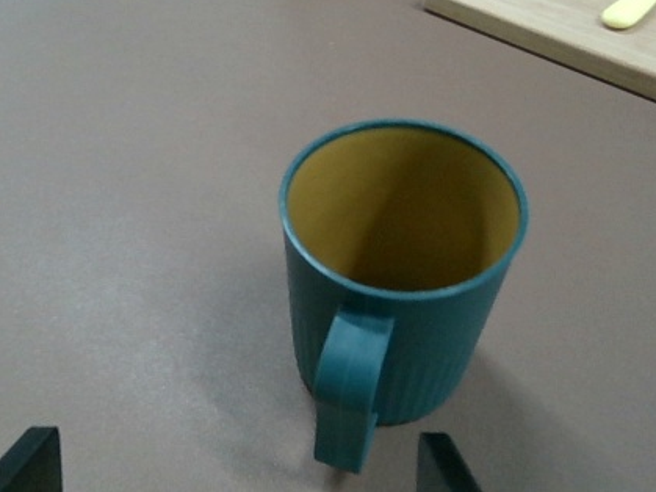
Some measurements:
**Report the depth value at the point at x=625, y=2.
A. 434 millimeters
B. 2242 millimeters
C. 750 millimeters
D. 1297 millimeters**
A

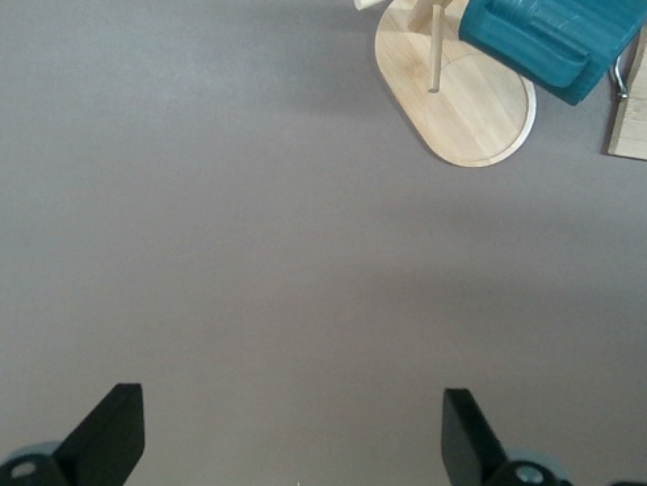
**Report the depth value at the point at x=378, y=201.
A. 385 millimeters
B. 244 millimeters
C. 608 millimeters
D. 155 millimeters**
C

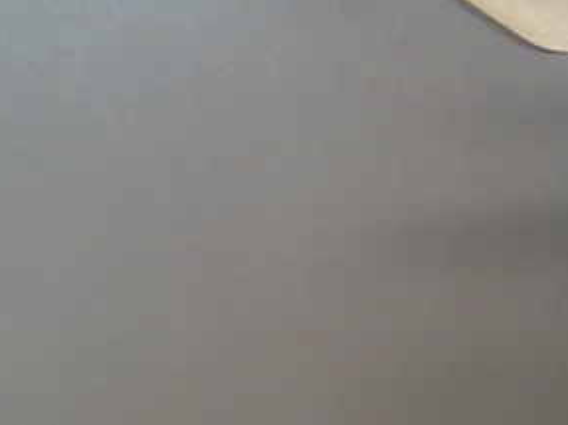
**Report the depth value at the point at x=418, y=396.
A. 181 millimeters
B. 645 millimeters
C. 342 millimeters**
B

